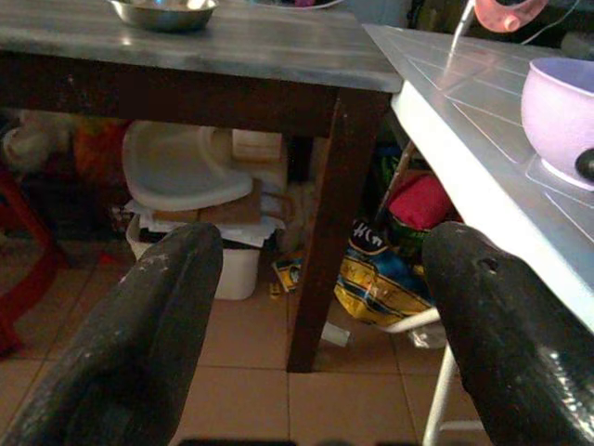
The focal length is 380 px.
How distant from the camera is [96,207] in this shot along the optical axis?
1.002 m

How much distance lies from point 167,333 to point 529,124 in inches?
11.20

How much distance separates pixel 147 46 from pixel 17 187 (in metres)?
0.627

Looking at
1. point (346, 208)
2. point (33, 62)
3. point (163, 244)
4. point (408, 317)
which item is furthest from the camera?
point (408, 317)

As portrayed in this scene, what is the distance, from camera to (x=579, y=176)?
0.807 feet

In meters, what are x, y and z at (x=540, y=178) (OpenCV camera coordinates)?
(0.167, -0.031, 0.261)

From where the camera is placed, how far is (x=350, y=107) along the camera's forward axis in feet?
1.482

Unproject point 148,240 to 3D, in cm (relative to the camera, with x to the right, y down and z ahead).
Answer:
(-34.4, 3.7, 85.1)

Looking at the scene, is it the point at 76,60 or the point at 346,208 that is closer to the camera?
the point at 76,60

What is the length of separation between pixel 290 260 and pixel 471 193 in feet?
2.255

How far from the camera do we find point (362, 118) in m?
0.460

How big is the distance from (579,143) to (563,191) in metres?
0.034

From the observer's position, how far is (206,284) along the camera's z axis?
87 mm

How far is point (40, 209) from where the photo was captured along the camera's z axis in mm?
992

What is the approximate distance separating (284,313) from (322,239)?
18.80 inches

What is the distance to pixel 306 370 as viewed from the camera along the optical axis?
33.93 inches

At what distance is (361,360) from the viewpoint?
3.016 feet

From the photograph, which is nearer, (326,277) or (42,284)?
(326,277)

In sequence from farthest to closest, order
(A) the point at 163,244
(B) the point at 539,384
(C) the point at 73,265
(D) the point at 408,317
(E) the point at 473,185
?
(C) the point at 73,265
(D) the point at 408,317
(E) the point at 473,185
(A) the point at 163,244
(B) the point at 539,384

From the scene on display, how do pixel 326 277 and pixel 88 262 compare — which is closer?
pixel 326 277

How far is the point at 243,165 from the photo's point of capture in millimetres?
960

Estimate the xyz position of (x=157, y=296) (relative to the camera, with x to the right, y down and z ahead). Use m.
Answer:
(-0.025, 0.013, 0.065)
